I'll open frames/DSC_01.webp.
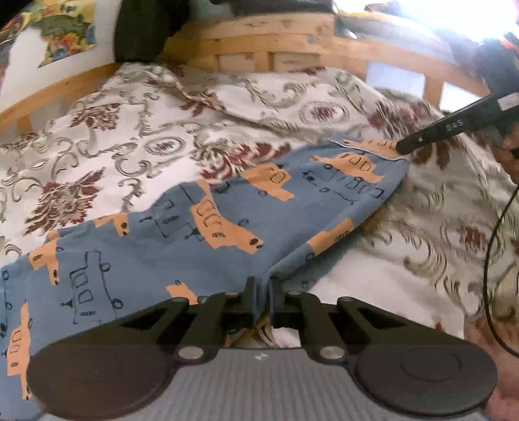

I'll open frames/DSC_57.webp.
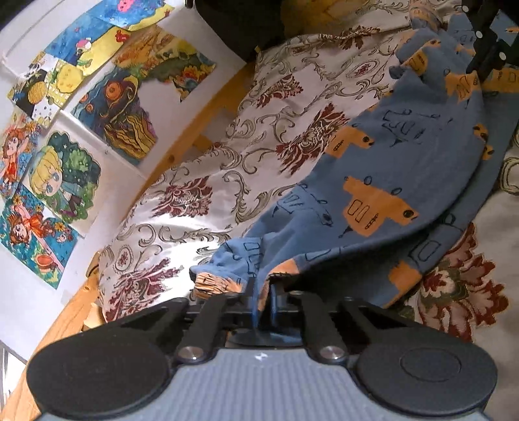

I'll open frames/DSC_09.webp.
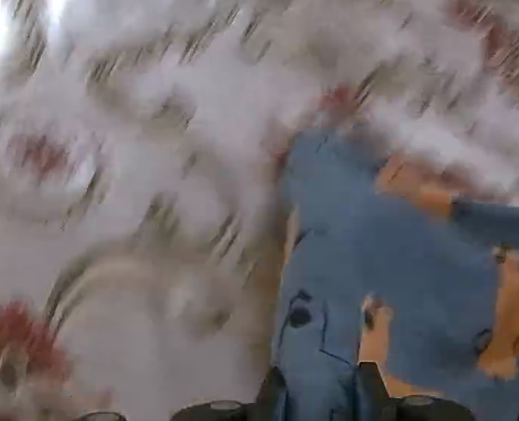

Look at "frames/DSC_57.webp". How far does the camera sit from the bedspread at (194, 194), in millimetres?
517 millimeters
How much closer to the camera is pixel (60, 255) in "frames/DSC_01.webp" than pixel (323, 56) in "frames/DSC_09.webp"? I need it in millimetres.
233 millimeters
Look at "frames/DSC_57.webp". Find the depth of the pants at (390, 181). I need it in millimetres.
182 millimeters
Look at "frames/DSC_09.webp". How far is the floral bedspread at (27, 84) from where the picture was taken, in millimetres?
266 millimeters
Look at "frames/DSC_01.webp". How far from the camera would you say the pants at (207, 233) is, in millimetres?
206 millimeters
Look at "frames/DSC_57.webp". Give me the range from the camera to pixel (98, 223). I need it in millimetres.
690 millimeters
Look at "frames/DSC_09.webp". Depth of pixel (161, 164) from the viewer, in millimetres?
268 millimeters
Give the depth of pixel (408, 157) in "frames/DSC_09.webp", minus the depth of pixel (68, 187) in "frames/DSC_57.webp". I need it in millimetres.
-265 millimeters
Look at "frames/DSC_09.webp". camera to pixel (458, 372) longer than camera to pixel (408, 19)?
No
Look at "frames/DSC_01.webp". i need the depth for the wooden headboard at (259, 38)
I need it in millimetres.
514 millimeters
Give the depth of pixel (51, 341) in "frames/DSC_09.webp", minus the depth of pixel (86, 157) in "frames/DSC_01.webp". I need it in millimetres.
-208 millimeters
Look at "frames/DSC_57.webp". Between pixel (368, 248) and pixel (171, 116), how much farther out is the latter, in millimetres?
631 millimeters
